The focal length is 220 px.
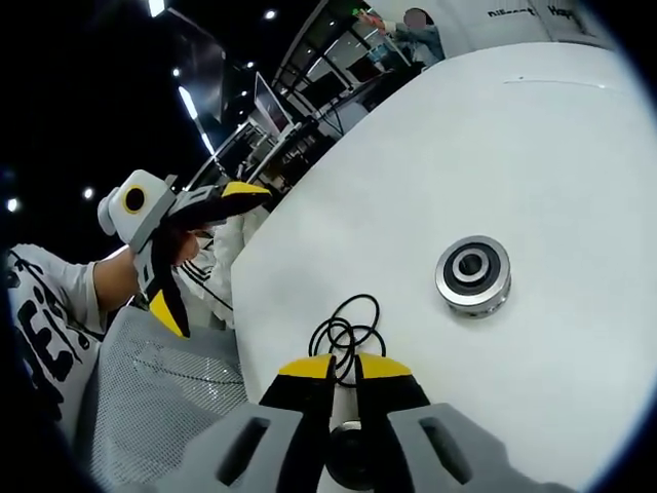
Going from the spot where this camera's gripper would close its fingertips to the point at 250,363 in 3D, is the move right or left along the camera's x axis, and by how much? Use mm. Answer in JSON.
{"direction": "left", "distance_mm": 100}

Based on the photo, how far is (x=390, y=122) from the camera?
0.380m

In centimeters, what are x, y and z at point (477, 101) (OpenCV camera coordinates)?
(20.8, -22.6, 21.5)

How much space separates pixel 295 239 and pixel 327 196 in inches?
3.37

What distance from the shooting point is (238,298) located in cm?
33.9

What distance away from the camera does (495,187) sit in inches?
5.04

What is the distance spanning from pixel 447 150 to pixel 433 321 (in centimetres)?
18.5

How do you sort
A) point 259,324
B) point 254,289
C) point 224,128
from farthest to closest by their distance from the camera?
point 224,128 → point 254,289 → point 259,324

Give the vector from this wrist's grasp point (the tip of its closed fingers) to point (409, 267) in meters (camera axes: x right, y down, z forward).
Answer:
(0.045, -0.051, 0.021)

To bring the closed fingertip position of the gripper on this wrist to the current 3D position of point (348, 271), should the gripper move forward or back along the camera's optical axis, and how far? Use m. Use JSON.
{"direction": "forward", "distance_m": 0.064}

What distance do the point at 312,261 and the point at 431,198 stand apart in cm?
14.2

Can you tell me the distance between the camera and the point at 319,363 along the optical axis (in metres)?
0.086

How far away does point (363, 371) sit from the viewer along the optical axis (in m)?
0.085

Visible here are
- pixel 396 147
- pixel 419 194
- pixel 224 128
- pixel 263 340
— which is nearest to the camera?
pixel 419 194

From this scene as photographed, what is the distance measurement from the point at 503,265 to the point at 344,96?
2.831 m

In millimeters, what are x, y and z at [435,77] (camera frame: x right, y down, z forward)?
(287, -516, 437)

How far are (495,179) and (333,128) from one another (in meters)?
2.247

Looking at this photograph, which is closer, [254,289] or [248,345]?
[248,345]

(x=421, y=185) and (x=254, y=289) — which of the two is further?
(x=254, y=289)

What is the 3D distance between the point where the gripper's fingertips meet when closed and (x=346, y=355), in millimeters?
12

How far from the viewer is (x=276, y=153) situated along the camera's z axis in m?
0.638

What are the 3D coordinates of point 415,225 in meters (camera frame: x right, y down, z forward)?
(0.062, -0.022, 0.167)

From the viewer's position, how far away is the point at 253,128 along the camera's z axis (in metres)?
4.088

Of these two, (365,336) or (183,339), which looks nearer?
(365,336)

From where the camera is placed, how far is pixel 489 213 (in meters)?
0.122

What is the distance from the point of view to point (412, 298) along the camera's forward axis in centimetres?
13.0

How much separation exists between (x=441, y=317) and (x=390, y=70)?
237.4 centimetres
